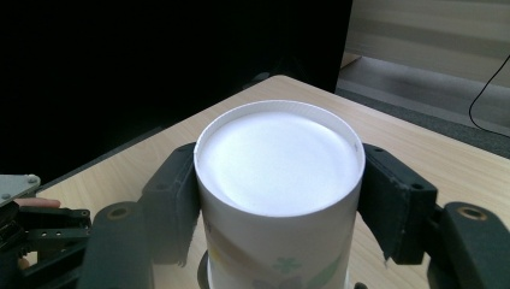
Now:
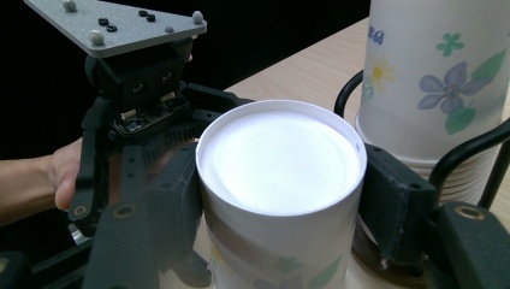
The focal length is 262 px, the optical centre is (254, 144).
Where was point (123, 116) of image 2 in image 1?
out of view
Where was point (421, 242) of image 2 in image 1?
on the gripper
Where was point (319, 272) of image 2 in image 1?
moved
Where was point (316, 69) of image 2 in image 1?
hidden
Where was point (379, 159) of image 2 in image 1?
on the gripper
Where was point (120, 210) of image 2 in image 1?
on the gripper
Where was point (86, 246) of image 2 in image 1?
on the gripper
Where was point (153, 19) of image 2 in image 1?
out of view
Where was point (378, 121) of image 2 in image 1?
out of view
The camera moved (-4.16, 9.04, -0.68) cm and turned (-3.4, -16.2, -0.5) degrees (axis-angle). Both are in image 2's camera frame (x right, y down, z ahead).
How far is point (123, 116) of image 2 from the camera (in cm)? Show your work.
Same point in image 1: out of view, so can't triangulate
Estimated depth: about 15.3 cm
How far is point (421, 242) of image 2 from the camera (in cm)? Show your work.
Same point in image 1: it moves with the camera, so can't triangulate
Estimated depth: about 7.2 cm
